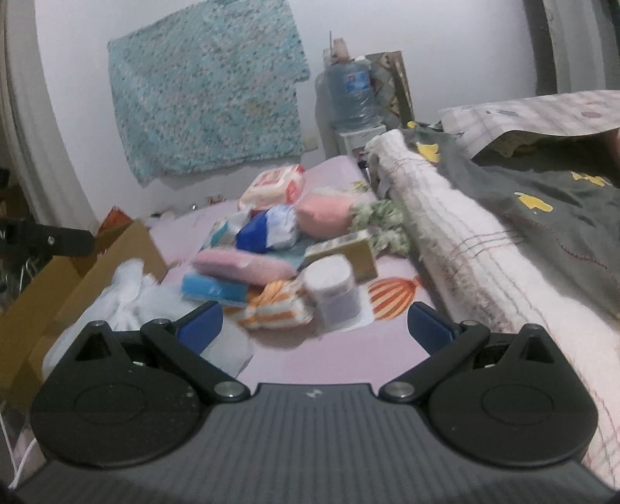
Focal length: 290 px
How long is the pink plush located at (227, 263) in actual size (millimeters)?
About 109 mm.
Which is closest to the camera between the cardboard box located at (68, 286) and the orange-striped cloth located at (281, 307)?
I'd say the orange-striped cloth.
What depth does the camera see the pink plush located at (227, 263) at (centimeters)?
About 28 cm from the camera.
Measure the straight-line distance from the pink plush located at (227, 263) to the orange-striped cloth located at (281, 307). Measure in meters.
The distance is about 0.07 m.
